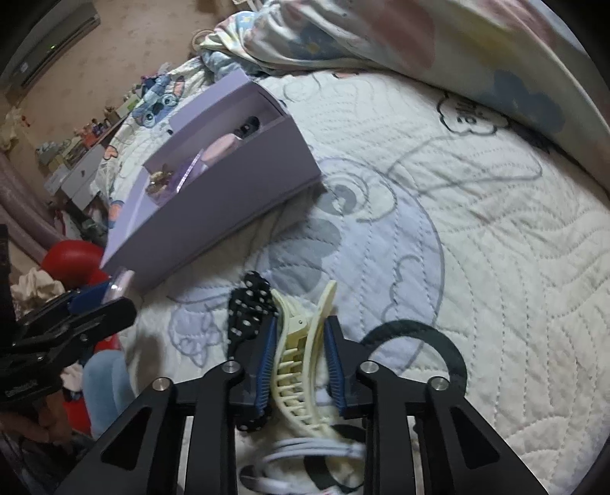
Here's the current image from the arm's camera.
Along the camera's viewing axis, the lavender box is 15.3 cm out.
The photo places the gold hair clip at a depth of 29.6 cm.
